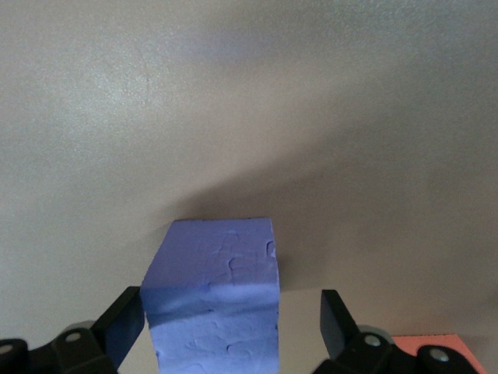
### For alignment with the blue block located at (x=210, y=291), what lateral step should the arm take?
left: 0.007 meters

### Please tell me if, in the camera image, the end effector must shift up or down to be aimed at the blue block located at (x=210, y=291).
up

